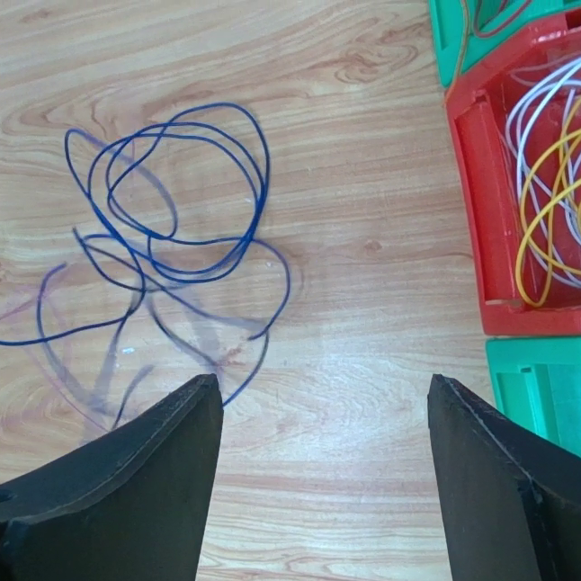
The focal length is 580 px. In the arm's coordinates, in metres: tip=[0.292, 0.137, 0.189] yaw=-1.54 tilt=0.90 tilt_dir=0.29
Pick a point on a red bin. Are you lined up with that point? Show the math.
Red bin: at (478, 229)
Going straight down, the gripper lands at: (429, 344)
Error right in the image ≈ 0.029 m
Error up in the image ≈ 0.056 m
Image right, in the arm's axes = (cos(yaw), sin(yaw)) = (cos(-1.54), sin(-1.54)) = (0.031, -1.000)
Image up, in the arm's axes = (-sin(yaw), cos(yaw)) = (1.000, 0.031)
Move = error right × image right + error up × image up = 0.029 × (0.031, -1.000) + 0.056 × (1.000, 0.031) = (0.057, -0.027) m
Target = tip + move = (0.292, 0.137) + (0.057, -0.027) = (0.349, 0.110) m
Distance to move = √(0.057² + (-0.027)²) = 0.063 m
Lined up (within 0.02 m)? 0.063 ≥ 0.02, so no
